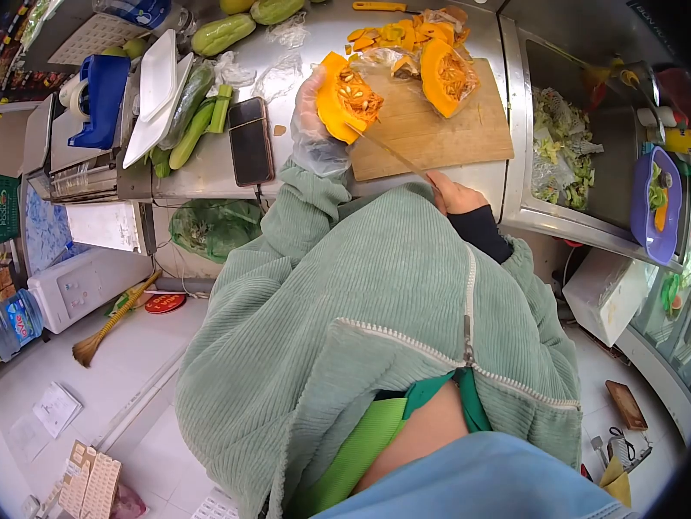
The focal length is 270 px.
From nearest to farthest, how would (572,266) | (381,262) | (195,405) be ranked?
(195,405) → (381,262) → (572,266)

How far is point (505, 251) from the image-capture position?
31.2 cm

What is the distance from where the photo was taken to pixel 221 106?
1.301 ft

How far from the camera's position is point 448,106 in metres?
0.336

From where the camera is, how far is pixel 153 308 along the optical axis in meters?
1.387

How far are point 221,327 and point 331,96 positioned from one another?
11.11 inches

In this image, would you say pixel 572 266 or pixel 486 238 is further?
pixel 572 266

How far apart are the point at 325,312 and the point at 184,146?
1.478ft

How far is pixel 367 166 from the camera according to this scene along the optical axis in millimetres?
421

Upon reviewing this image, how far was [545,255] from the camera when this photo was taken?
1.366 meters

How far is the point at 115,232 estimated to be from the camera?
0.474 m

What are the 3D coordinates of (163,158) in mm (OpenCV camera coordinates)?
(-362, -206, 415)

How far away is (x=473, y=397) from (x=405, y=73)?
1.496ft

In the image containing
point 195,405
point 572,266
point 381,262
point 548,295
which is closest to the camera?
point 195,405

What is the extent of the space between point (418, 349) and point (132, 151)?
22.19 inches

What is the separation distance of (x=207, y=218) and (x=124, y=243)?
2.536ft

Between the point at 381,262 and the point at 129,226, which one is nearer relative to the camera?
the point at 381,262

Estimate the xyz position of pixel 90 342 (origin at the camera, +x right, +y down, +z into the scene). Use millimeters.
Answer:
(-1401, 463, 898)

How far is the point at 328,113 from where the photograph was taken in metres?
0.279

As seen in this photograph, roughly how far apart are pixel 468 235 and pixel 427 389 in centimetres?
21.3

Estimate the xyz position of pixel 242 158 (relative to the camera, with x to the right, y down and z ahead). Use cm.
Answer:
(-26.6, -26.4, 62.0)

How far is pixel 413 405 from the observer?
5.71 inches

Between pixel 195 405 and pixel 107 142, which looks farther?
pixel 107 142
